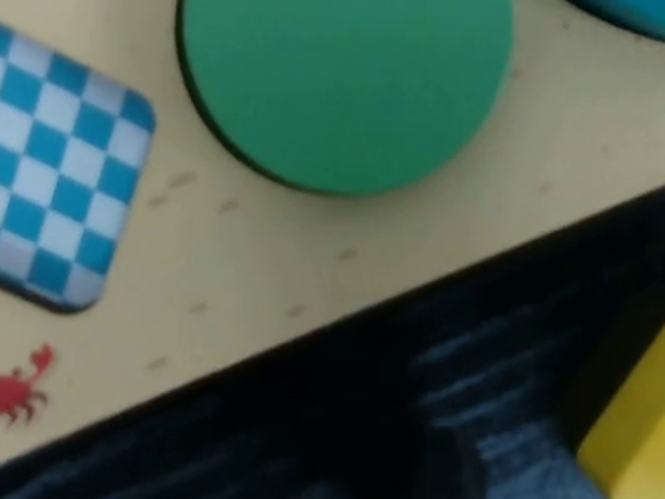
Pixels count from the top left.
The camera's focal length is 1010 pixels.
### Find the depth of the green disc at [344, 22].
~4.0 inches

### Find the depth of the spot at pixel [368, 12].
~4.0 inches

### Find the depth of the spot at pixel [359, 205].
~4.3 inches

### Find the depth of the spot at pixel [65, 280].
~4.4 inches

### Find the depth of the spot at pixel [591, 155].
~4.4 inches

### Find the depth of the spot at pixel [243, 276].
~4.3 inches

